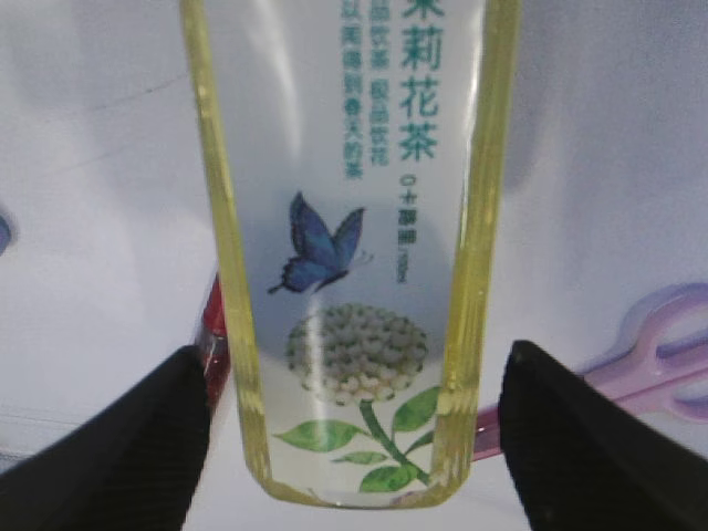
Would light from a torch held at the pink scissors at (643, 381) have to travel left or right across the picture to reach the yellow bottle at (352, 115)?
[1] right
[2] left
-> [2]
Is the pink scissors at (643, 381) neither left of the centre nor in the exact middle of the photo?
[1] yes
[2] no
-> [1]
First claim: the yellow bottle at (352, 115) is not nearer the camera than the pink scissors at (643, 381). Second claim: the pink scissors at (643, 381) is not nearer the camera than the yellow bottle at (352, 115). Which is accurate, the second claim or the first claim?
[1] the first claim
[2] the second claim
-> [2]
